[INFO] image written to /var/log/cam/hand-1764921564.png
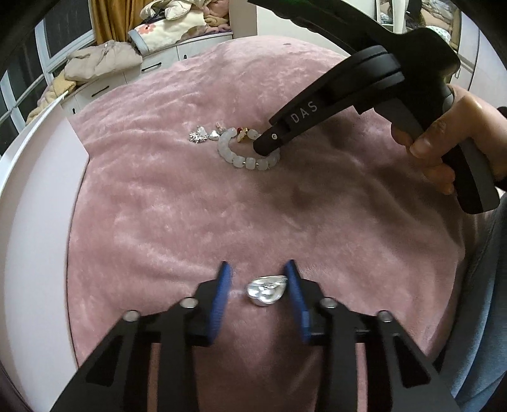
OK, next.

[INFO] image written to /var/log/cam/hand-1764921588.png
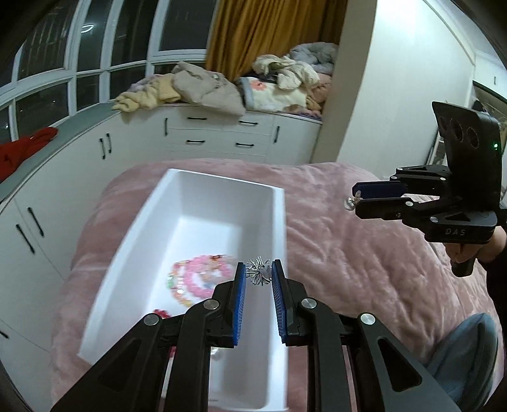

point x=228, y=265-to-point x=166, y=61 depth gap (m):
0.926
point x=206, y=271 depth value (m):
0.280
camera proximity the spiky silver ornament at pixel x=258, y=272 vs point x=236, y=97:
spiky silver ornament at pixel x=258, y=272
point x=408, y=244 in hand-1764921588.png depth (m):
0.352
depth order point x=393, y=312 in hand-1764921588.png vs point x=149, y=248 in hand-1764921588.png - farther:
point x=393, y=312 in hand-1764921588.png
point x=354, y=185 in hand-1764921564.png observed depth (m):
0.149
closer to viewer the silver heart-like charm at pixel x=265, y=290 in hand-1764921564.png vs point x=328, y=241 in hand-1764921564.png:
silver heart-like charm at pixel x=265, y=290 in hand-1764921564.png
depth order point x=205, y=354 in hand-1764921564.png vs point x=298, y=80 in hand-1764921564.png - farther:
point x=298, y=80 in hand-1764921564.png
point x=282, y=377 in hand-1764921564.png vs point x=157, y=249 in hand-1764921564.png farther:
point x=157, y=249 in hand-1764921564.png
